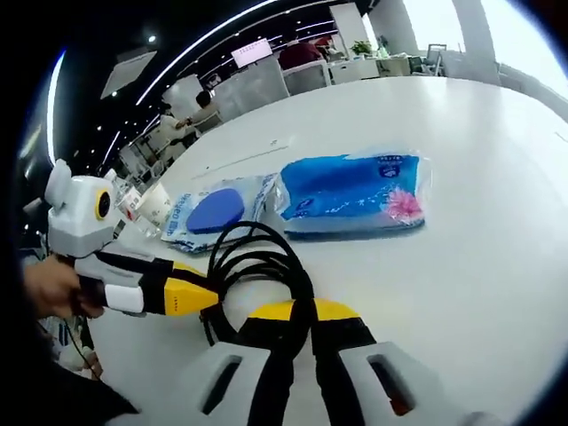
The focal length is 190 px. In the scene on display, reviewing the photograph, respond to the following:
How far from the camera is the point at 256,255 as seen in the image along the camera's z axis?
0.169 m

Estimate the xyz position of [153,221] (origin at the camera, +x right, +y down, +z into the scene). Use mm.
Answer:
(-271, 10, 269)

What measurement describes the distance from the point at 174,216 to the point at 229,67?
12.410 ft

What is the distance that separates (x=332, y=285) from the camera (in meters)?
0.147

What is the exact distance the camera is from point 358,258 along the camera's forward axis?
156 millimetres

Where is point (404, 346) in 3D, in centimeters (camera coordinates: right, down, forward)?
(7.4, 9.3, 9.3)

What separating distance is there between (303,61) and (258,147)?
89.80 inches

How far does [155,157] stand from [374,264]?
17.463ft

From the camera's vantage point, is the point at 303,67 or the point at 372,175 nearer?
the point at 372,175

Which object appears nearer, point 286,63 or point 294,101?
point 294,101

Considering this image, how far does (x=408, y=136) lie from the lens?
257mm

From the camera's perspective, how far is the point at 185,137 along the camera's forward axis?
288.4 centimetres

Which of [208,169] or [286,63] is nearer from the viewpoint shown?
[208,169]

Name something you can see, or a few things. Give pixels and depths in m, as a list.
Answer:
- coil (256, 257): 0.169 m

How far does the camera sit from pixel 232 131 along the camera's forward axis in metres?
0.665

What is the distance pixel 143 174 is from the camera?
3.483 m

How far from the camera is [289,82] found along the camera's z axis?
3.280ft

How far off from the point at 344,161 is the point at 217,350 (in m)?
0.169
